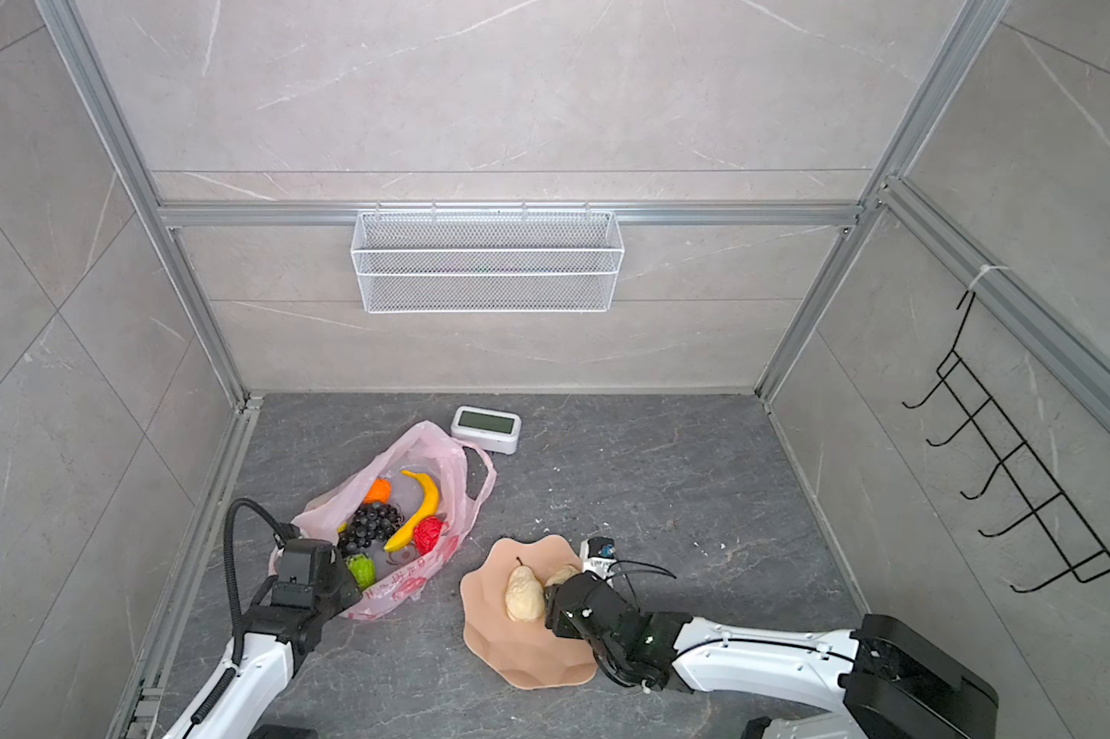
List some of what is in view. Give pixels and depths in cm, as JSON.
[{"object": "pink plastic shopping bag", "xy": [460, 477], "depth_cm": 94.9}, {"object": "green fake apple", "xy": [363, 568], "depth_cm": 89.5}, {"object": "red fake fruit", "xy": [425, 531], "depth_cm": 93.3}, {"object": "orange fake orange", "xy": [380, 492], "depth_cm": 100.6}, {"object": "black fake grapes", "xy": [370, 524], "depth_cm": 96.0}, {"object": "yellow fake banana", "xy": [425, 511], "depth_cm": 100.0}]
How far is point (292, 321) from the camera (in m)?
1.12
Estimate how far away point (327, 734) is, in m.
0.80
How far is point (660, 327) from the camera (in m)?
1.14
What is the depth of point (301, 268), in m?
1.04
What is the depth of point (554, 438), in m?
1.16
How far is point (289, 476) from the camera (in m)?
1.09
